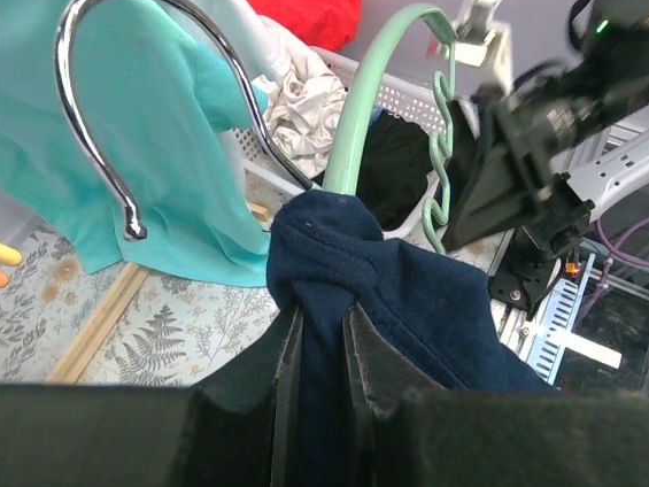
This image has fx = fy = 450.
(1) Please compare pixel [155, 383] and pixel [53, 123] and say which is nearer to the camera. Tell me briefly.
Solution: It looks like pixel [53, 123] is nearer.
(2) Taking pixel [154, 116] as the reference, how far behind it is pixel [555, 333] in depth (meters)? Tell me briefly.
Solution: Just about 0.182 m.
(3) Distance of pixel [36, 55] from the lens (meters)? Tell me briefly.
Solution: Maybe 0.367 m.
(4) How far back from the lens is pixel [324, 329] (meters)? Tell me briefly.
Solution: The camera is 0.121 m from pixel [324, 329].
(5) Tell me how far into the scene pixel [139, 198] sits, measured from the camera. Measure in meters. Tell me briefly.
Solution: I'd estimate 0.674 m.
(6) Length of the straight line joining pixel [555, 333] and pixel [139, 198] (meters)? Tell me briefly.
Solution: It's about 0.630 m.
(7) What is the Euclidean distance between pixel [155, 383] and pixel [324, 329] (meters)? Tell me briefly.
Solution: They're about 0.585 m apart.
(8) What's the distance between pixel [53, 123] and pixel [36, 55] (meters)? Tell me briefly.
Solution: The distance is about 0.128 m.
